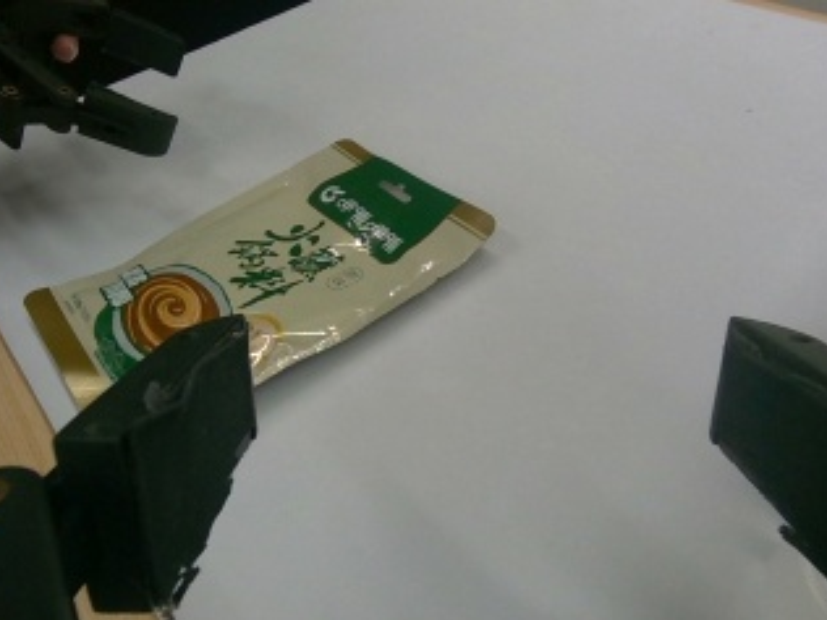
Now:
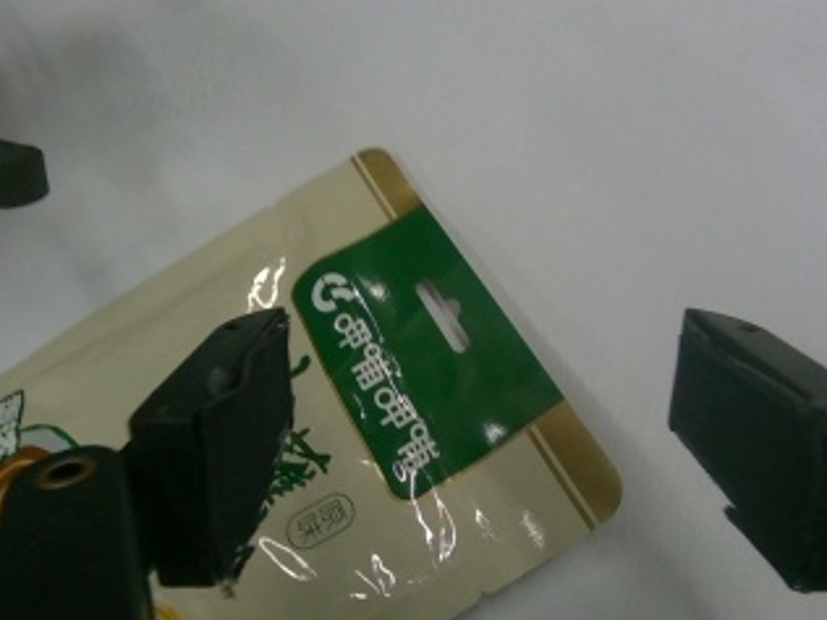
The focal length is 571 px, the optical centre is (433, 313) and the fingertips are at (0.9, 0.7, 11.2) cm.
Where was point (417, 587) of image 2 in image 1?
[403, 289]
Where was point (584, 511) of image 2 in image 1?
[480, 236]
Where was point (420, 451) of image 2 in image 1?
[393, 242]
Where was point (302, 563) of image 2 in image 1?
[340, 294]
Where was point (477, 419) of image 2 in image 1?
[421, 222]
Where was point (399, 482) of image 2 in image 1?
[384, 257]
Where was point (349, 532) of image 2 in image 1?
[363, 279]
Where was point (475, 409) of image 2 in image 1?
[419, 219]
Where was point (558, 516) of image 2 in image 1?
[468, 241]
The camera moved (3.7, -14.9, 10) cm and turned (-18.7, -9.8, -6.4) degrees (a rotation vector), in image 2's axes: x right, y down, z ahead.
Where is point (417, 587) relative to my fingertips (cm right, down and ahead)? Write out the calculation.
In image 1: (403, 289)
Lens distortion: small
With the camera's turn undone = (403, 289) rotated by (18.7, 9.8, 6.4) degrees = (517, 94)
Parallax in y = 94 - 587 = -493 px
Pixels from centre = 94 - 313 = -219 px
Depth = (focal length * move down - pixels from centre * move ahead) / parallax = (571 * (-14.9) - (-219) * 10) / (-493) = (-8507.9 - (-2190)) / (-493) = -6317.9 / (-493) = 12.8 cm
Right of the camera = (x - centre x) * depth / focal length = (417 - 433) * 12.8 / 571 = -0.4 cm
Down from the camera = (y - centre y) * depth / focal length = (587 - 313) * 12.8 / 571 = 6.1 cm
Offset = (right, down, depth) - fingertips = (-0.4, 6.1, 12.8) - (0.9, 0.7, 11.2) = (-1.3, 5.4, 1.6) cm
Between the fingers? no
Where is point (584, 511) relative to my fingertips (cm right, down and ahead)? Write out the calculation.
In image 1: (480, 236)
Lens distortion: small
With the camera's turn undone = (480, 236) rotated by (18.7, 9.8, 6.4) degrees = (613, 36)
Parallax in y = 36 - 511 = -475 px
Pixels from centre = 36 - 313 = -277 px
Depth = (focal length * move down - pixels from centre * move ahead) / parallax = (571 * (-14.9) - (-277) * 10) / (-475) = (-8507.9 - (-2770)) / (-475) = -5737.9 / (-475) = 12.1 cm
Right of the camera = (x - centre x) * depth / focal length = (584 - 433) * 12.1 / 571 = 3.2 cm
Down from the camera = (y - centre y) * depth / focal length = (511 - 313) * 12.1 / 571 = 4.2 cm
Offset = (right, down, depth) - fingertips = (3.2, 4.2, 12.1) - (0.9, 0.7, 11.2) = (2.3, 3.5, 0.9) cm
Between the fingers? no
